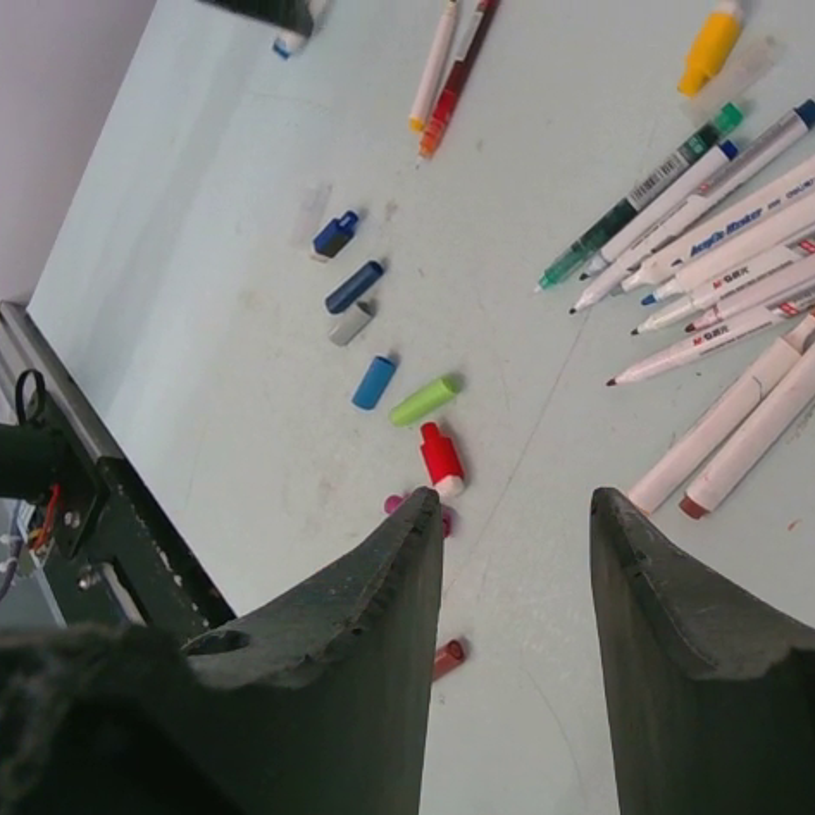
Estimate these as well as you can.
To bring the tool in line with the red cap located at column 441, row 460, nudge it left.
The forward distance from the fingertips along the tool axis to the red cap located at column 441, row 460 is 13.5 cm.
